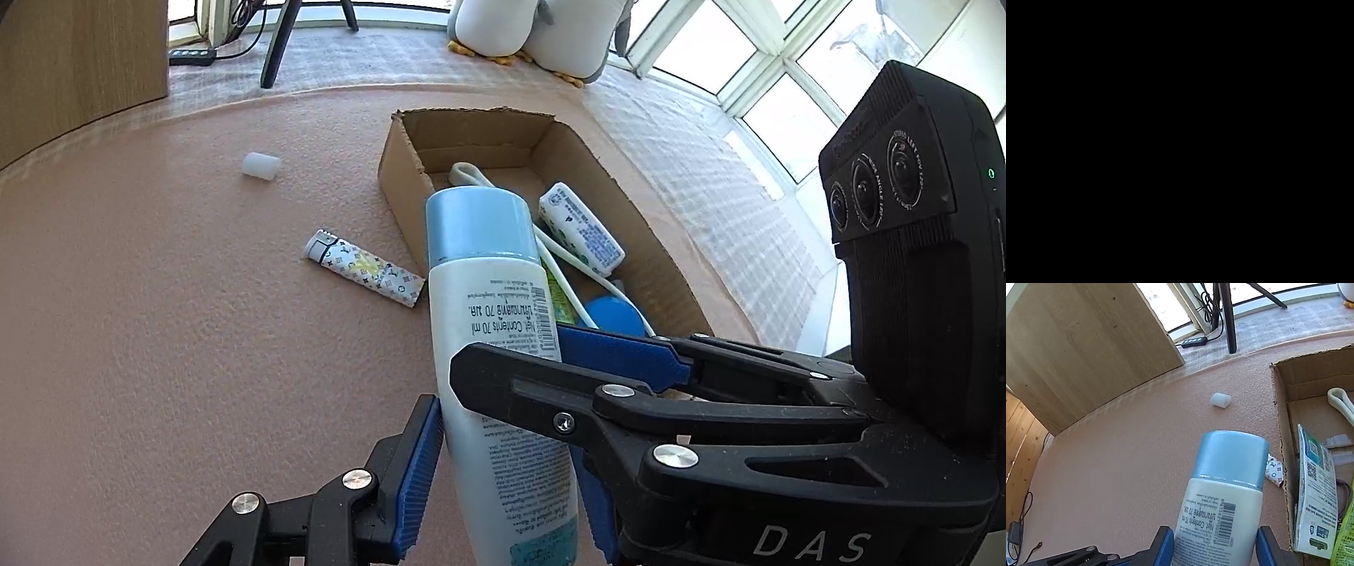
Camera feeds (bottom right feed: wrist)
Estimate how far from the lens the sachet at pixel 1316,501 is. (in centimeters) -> 13.7
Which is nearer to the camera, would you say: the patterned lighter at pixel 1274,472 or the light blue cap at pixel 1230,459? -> light blue cap
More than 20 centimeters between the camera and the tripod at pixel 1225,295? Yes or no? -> yes
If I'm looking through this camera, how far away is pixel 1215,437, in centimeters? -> 12.1
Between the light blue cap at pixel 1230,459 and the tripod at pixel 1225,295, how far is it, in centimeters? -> 35.8
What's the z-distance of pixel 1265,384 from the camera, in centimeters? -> 30.2
